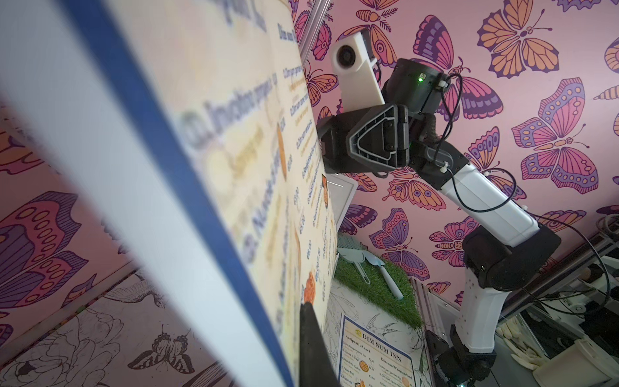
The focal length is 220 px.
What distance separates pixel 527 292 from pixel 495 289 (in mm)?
488

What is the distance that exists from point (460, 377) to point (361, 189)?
0.531 meters

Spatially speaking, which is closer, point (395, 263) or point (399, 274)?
point (399, 274)

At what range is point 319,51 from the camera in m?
0.706

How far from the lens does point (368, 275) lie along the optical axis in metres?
0.719

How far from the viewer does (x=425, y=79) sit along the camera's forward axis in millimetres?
287

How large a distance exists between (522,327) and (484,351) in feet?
2.033

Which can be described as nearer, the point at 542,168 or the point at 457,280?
the point at 542,168

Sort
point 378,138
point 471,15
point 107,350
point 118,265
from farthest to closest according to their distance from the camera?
1. point 471,15
2. point 118,265
3. point 107,350
4. point 378,138

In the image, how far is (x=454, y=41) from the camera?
61.4cm

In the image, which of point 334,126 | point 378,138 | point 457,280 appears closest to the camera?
point 378,138

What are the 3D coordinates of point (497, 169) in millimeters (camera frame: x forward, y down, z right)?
(656, -65, 537)

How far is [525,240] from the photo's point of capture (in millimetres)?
383

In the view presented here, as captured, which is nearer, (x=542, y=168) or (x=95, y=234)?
(x=95, y=234)

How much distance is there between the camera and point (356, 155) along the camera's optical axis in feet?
0.660

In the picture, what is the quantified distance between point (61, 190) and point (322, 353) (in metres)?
0.391

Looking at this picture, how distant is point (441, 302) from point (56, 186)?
105.0 cm

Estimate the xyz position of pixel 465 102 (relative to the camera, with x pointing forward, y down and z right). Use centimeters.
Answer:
(65.0, -24.7, 44.7)

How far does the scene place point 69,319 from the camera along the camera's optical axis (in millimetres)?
348

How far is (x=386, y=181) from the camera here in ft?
2.563

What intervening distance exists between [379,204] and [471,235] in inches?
14.48

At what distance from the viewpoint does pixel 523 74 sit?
1.962ft

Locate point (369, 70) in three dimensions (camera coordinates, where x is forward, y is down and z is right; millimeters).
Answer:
(243, -127, 65)
